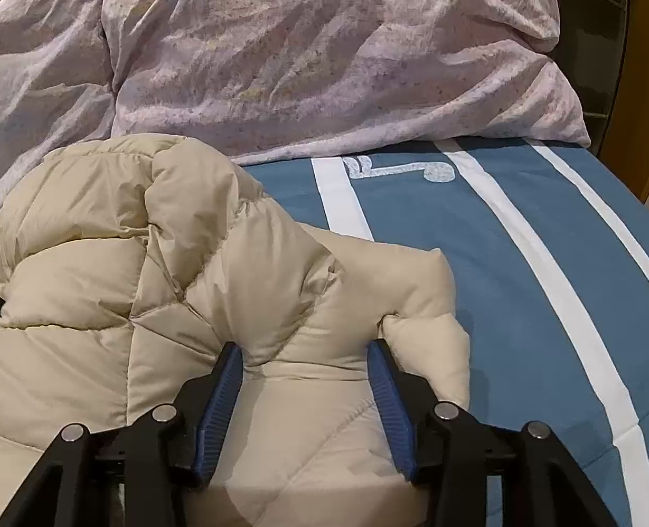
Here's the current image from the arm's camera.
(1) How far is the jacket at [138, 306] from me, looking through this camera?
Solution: 0.097 metres
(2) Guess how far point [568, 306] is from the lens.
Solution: 0.171 metres
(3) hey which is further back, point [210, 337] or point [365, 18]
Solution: Point [365, 18]
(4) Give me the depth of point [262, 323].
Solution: 0.109 metres
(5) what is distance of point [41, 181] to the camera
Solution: 0.108 metres
